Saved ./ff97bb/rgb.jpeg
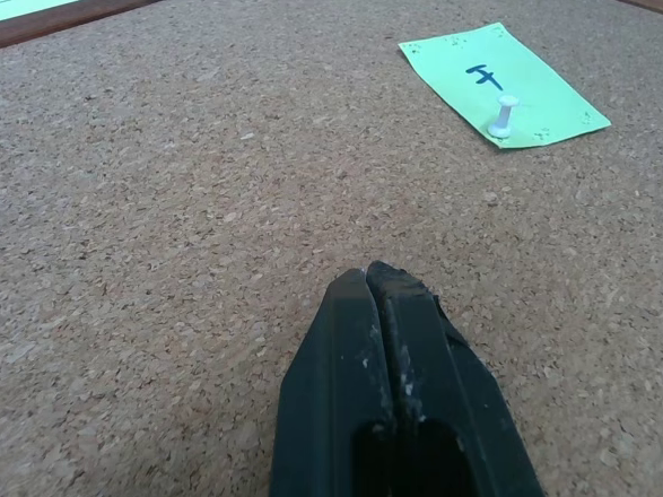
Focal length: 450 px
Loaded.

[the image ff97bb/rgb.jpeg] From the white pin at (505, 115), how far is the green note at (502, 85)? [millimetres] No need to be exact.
approx. 33 mm
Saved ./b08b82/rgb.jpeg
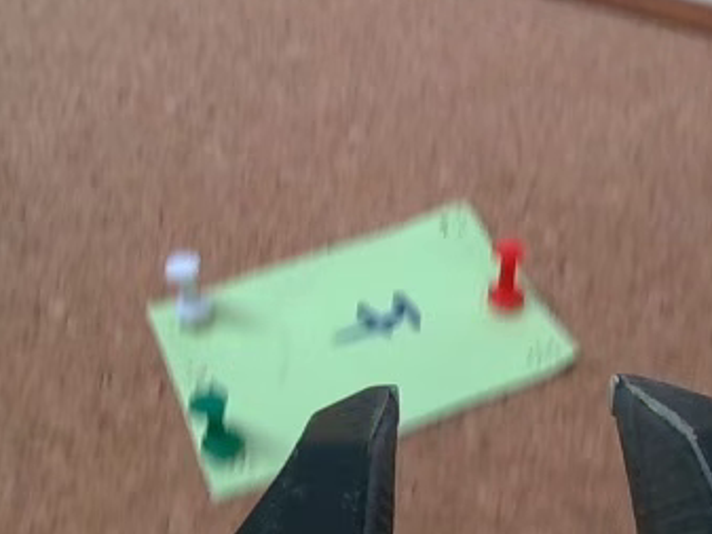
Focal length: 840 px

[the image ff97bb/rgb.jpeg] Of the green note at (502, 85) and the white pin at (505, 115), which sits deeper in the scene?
the green note
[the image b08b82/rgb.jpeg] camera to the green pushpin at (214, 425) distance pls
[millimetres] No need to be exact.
approx. 154 mm
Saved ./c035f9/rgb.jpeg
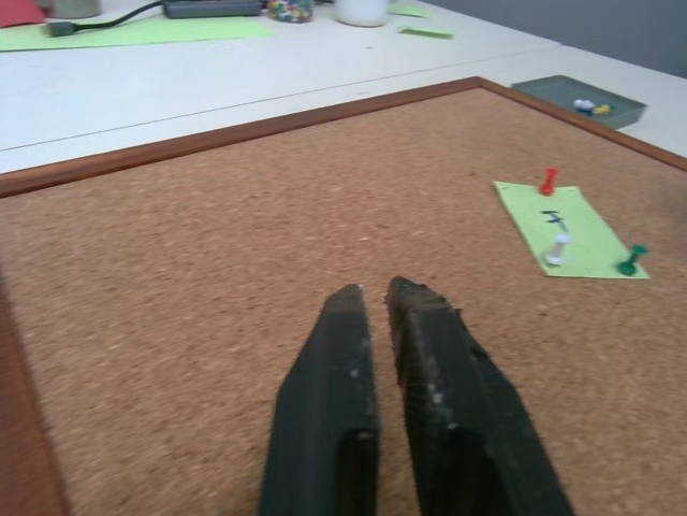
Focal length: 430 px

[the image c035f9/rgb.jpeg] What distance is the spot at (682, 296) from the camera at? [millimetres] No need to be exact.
approx. 178 mm
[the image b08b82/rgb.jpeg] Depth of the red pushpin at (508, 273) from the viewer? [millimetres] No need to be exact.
approx. 172 mm
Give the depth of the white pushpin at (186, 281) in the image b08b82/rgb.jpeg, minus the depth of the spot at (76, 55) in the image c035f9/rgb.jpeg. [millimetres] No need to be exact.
-179 mm
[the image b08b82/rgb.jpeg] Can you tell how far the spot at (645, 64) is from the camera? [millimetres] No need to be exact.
approx. 241 mm
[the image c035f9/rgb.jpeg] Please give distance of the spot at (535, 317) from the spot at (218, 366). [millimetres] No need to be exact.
approx. 116 mm
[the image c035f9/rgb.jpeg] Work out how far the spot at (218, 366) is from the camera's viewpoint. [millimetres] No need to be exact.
approx. 135 mm
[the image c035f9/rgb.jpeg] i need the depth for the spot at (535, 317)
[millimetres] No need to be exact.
approx. 160 mm
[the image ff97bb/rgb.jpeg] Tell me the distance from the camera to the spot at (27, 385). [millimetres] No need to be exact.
approx. 90 mm
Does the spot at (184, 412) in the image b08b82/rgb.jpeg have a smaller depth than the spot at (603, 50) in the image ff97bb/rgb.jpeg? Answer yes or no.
yes
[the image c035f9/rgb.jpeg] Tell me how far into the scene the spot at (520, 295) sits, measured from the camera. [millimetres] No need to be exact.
approx. 170 mm
